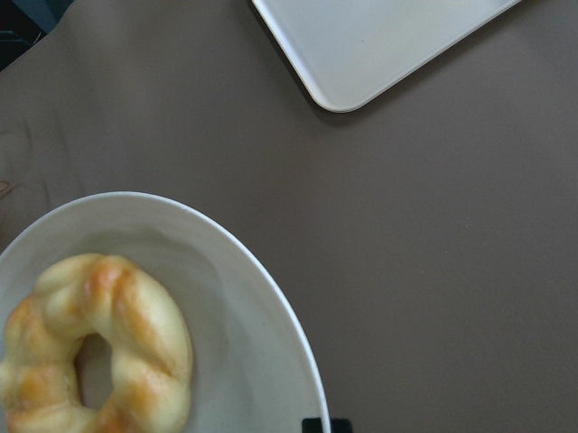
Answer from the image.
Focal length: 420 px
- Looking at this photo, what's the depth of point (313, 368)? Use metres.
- Approximately 0.163 metres.
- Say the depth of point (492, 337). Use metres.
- That's 0.318 metres.
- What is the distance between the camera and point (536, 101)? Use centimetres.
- Point (536, 101) sits about 33.6 centimetres away.
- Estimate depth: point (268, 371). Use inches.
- 7.1 inches, roughly.
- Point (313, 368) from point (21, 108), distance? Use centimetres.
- About 56.1 centimetres, straight-line.
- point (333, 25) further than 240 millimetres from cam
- Yep.
